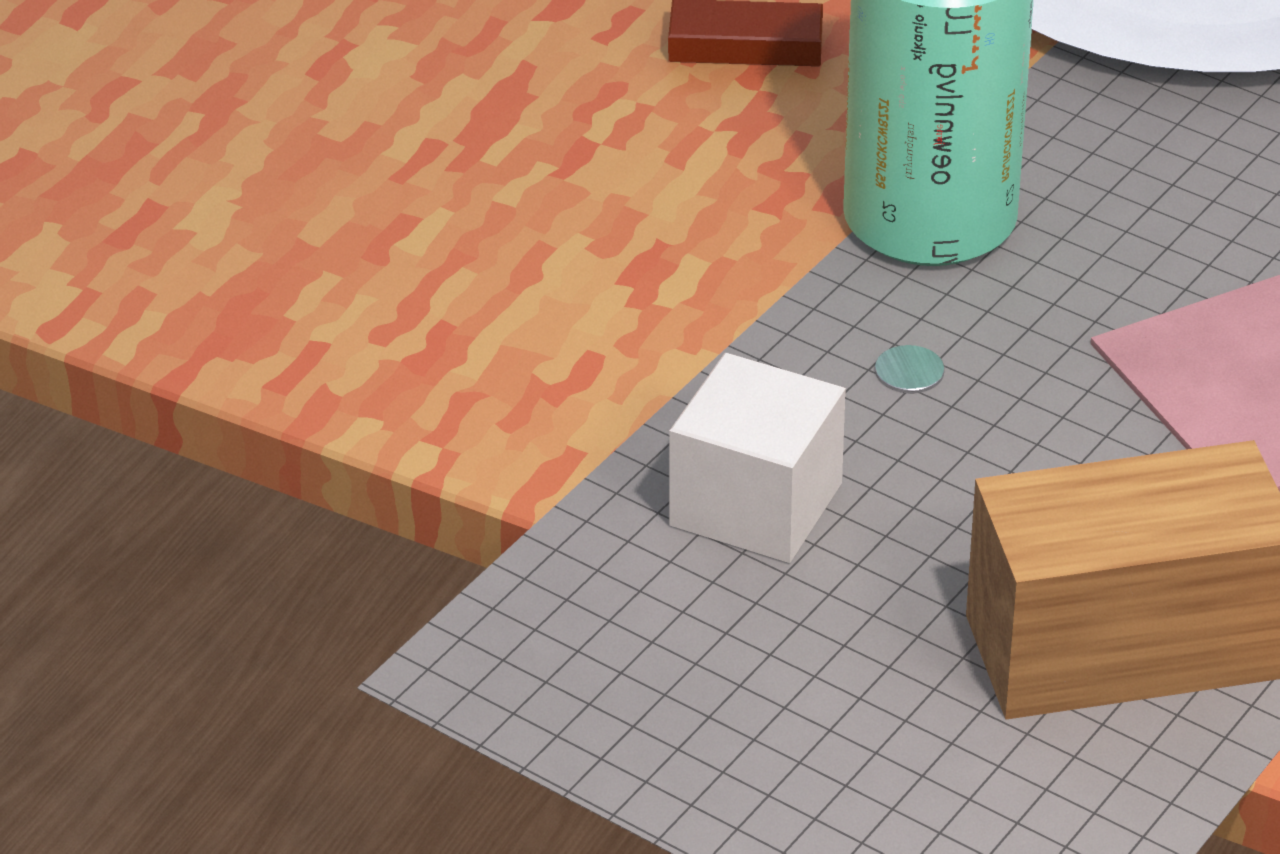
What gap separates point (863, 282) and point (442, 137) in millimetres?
183

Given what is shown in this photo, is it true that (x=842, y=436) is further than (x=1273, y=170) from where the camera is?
No

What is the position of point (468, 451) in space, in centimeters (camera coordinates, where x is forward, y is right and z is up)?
(129.4, -6.0, -0.9)

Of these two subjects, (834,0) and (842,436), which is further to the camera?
(834,0)

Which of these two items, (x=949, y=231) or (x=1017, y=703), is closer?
(x=1017, y=703)

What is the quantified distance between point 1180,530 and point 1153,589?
2.1 cm

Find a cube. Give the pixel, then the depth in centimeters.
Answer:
(756,457), 122.4 centimeters

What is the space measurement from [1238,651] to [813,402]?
165 mm

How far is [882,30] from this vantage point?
1304mm

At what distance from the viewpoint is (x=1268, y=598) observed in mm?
1180

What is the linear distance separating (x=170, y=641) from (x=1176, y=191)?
121.8cm

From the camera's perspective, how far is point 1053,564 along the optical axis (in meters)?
1.16

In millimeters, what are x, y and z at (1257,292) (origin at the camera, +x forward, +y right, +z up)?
(1352, 226, 49)

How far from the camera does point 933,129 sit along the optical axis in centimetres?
132.2

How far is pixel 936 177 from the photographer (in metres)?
1.33

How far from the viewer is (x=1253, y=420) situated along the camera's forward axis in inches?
51.10

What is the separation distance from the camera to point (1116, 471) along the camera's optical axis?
1191 millimetres

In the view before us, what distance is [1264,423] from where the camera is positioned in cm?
129.7
